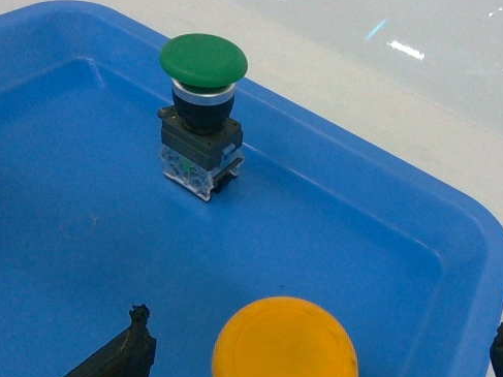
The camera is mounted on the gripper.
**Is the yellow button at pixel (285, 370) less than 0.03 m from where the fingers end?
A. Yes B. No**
A. Yes

